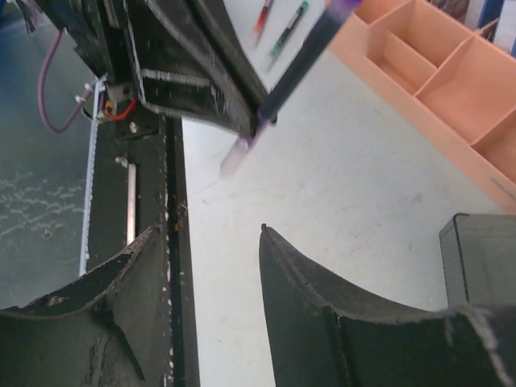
Measure how far the green pen is from the gripper's fingertips. I need it in centimeters. Tell me briefly. The straight-line distance between the gripper tips and the green pen is 44 cm.
